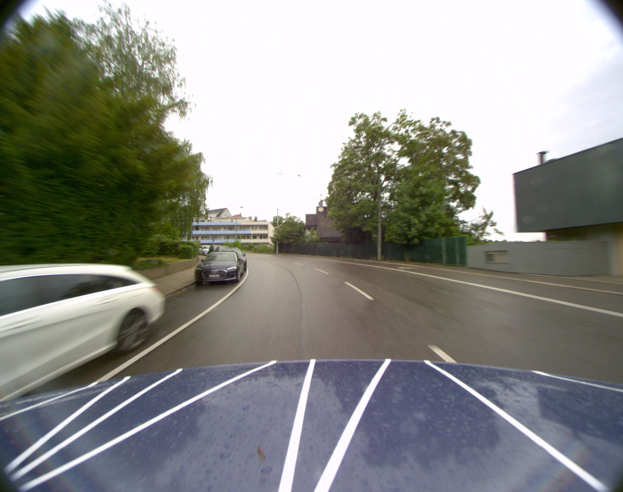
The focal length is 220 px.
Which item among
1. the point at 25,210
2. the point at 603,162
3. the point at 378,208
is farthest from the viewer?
the point at 378,208

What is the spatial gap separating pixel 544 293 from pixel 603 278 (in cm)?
632

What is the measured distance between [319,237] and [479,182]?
20.0m

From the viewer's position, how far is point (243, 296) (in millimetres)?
7734

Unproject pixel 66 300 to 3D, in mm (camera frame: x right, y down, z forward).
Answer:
(-3106, 690, 2839)

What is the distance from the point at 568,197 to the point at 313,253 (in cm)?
2692

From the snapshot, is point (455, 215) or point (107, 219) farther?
point (455, 215)

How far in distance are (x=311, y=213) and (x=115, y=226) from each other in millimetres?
33906

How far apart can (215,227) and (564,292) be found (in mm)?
74422

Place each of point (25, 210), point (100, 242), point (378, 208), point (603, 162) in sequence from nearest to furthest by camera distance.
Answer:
1. point (25, 210)
2. point (100, 242)
3. point (603, 162)
4. point (378, 208)

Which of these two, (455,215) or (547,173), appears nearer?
(547,173)

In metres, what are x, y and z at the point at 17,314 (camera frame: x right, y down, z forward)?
(-2.99, 0.70, 2.29)

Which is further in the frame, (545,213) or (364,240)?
(364,240)

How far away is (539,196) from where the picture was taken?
11667mm

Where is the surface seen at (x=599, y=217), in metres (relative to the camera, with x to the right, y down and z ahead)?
(12.61, -1.23, 9.61)

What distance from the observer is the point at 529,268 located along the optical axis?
9.74 m

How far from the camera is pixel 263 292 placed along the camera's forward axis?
27.7 ft

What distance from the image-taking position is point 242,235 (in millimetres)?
70422

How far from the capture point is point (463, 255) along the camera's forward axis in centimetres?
1286

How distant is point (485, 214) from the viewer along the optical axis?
23.6 m

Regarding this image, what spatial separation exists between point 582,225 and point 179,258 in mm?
23630

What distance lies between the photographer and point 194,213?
121ft

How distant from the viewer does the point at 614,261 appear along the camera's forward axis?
971 cm
